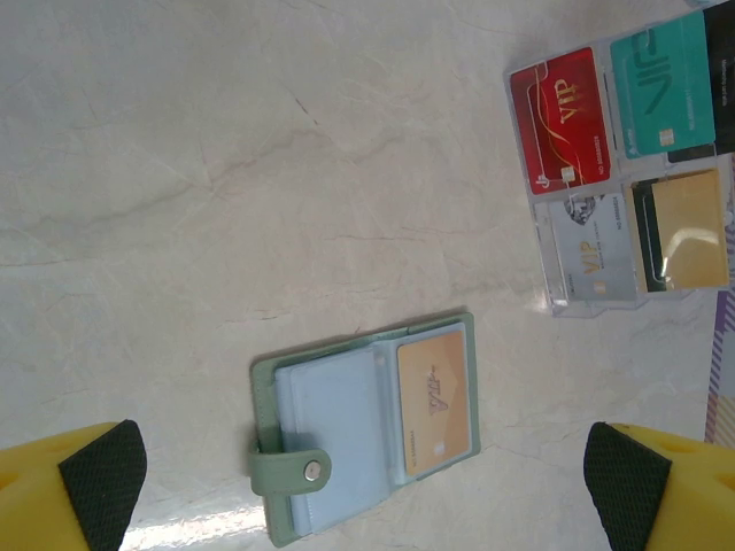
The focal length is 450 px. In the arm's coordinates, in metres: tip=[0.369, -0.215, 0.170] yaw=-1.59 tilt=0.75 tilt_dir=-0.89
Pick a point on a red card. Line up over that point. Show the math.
Red card: pixel (563, 121)
Where the gripper would land: (182, 351)
Offset right in the picture ~ 0.252 m
Offset up in the picture ~ 0.146 m
Picture right, in the arm's axes = (cos(yaw), sin(yaw)) = (cos(-1.59), sin(-1.59)) = (-0.019, -1.000)
Picture up, in the arm's axes = (-sin(yaw), cos(yaw)) = (1.000, -0.019)
Move = offset right * picture right + offset up * picture up = 0.252 * (-0.019, -1.000) + 0.146 * (1.000, -0.019) = (0.141, -0.255) m
Target = tip + move = (0.369, -0.215) + (0.141, -0.255) = (0.510, -0.470) m
Distance to move = sqrt(0.141**2 + (-0.255)**2) = 0.291 m
Lined up before moving (within 0.02 m)? 0.291 >= 0.02, so no
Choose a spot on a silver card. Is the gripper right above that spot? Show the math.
Silver card: pixel (593, 247)
Where the gripper would land: (182, 351)
Offset right in the picture ~ 0.294 m
Offset up in the picture ~ 0.056 m
Picture right, in the arm's axes = (cos(yaw), sin(yaw)) = (cos(-1.59), sin(-1.59)) = (-0.019, -1.000)
Picture up, in the arm's axes = (-sin(yaw), cos(yaw)) = (1.000, -0.019)
Move = offset right * picture right + offset up * picture up = 0.294 * (-0.019, -1.000) + 0.056 * (1.000, -0.019) = (0.050, -0.295) m
Target = tip + move = (0.369, -0.215) + (0.050, -0.295) = (0.419, -0.510) m
Distance to move = sqrt(0.050**2 + (-0.295)**2) = 0.299 m
Lined up (within 0.02 m)? 0.299 >= 0.02, so no
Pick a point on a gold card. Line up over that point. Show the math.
Gold card: pixel (434, 398)
Where the gripper would land: (182, 351)
Offset right in the picture ~ 0.154 m
Offset up in the picture ~ -0.045 m
Picture right, in the arm's axes = (cos(yaw), sin(yaw)) = (cos(-1.59), sin(-1.59)) = (-0.019, -1.000)
Picture up, in the arm's axes = (-sin(yaw), cos(yaw)) = (1.000, -0.019)
Move = offset right * picture right + offset up * picture up = 0.154 * (-0.019, -1.000) + (-0.045) * (1.000, -0.019) = (-0.048, -0.153) m
Target = tip + move = (0.369, -0.215) + (-0.048, -0.153) = (0.321, -0.368) m
Distance to move = sqrt((-0.048)**2 + (-0.153)**2) = 0.160 m
Lined up before moving (within 0.02 m)? 0.160 >= 0.02, so no
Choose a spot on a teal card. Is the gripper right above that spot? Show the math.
Teal card: pixel (660, 86)
Where the gripper would land: (182, 351)
Offset right in the picture ~ 0.301 m
Offset up in the picture ~ 0.167 m
Picture right, in the arm's axes = (cos(yaw), sin(yaw)) = (cos(-1.59), sin(-1.59)) = (-0.019, -1.000)
Picture up, in the arm's axes = (-sin(yaw), cos(yaw)) = (1.000, -0.019)
Move = offset right * picture right + offset up * picture up = 0.301 * (-0.019, -1.000) + 0.167 * (1.000, -0.019) = (0.161, -0.304) m
Target = tip + move = (0.369, -0.215) + (0.161, -0.304) = (0.530, -0.519) m
Distance to move = sqrt(0.161**2 + (-0.304)**2) = 0.344 m
Lined up (within 0.02 m)? 0.344 >= 0.02, so no
